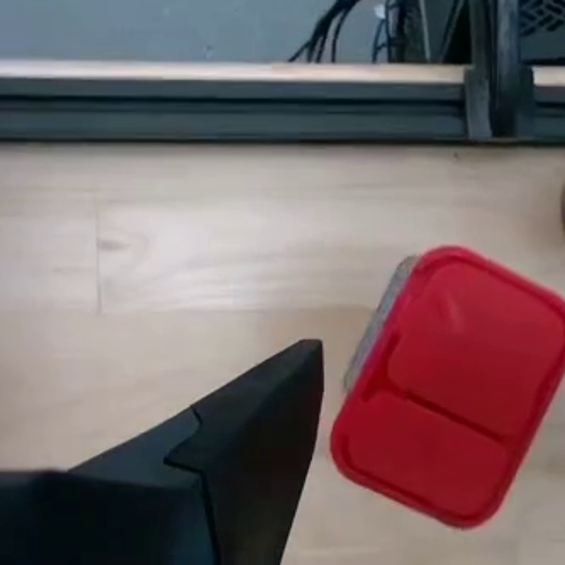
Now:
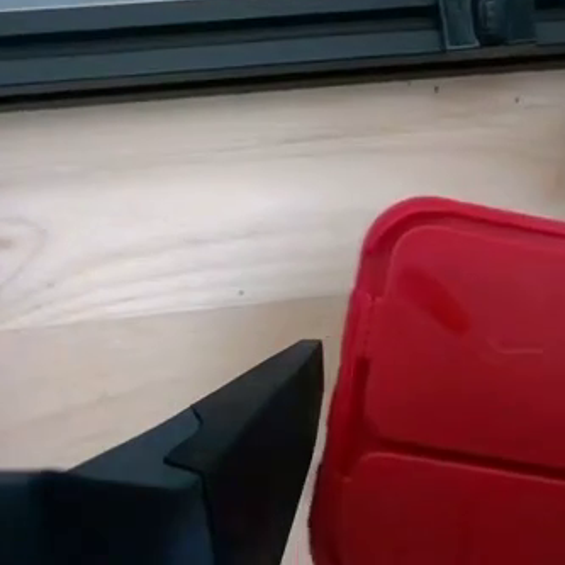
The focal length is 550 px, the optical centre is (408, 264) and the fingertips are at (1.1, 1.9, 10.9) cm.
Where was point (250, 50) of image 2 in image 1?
[320, 121]
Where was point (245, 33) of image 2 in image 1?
[317, 107]
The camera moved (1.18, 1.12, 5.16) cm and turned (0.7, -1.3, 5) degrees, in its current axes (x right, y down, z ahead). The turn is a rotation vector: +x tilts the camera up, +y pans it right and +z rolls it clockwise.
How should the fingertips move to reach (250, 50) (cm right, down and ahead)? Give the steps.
Match in image 1: (320, 121)
Lens distortion: small
With the camera's turn undone = (320, 121) rotated by (-0.7, 1.3, -5) degrees = (321, 136)
Parallax in y = 136 - 50 = 86 px
Pixels from centre = 136 - 264 = -128 px
Depth = (focal length · move down - pixels from centre · move ahead) / parallax = (550 · 1.12 - (-128) · 5.16) / 86 = (616 - (-660.48)) / 86 = 1276.48 / 86 = 14.8 cm
Right of the camera = (x - centre x) · depth / focal length = (250 - 408) · 14.8 / 550 = -4.3 cm
Down from the camera = (y - centre y) · depth / focal length = (50 - 264) · 14.8 / 550 = -5.8 cm
Offset = (right, down, depth) - fingertips = (-4.3, -5.8, 14.8) - (1.1, 1.9, 10.9) = (-5.4, -7.7, 3.9) cm
If I closed now, would that point be between the fingertips? no
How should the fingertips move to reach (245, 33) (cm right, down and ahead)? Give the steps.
Match in image 1: (317, 107)
Lens distortion: small
With the camera's turn undone = (317, 107) rotated by (-0.7, 1.3, -5) degrees = (317, 123)
Parallax in y = 123 - 33 = 90 px
Pixels from centre = 123 - 264 = -141 px
Depth = (focal length · move down - pixels from centre · move ahead) / parallax = (550 · 1.12 - (-141) · 5.16) / 90 = (616 - (-727.56)) / 90 = 1343.56 / 90 = 14.9 cm
Right of the camera = (x - centre x) · depth / focal length = (245 - 408) · 14.9 / 550 = -4.4 cm
Down from the camera = (y - centre y) · depth / focal length = (33 - 264) · 14.9 / 550 = -6.3 cm
Offset = (right, down, depth) - fingertips = (-4.4, -6.3, 14.9) - (1.1, 1.9, 10.9) = (-5.5, -8.2, 4.0) cm
If I closed now, would that point be between the fingertips? no
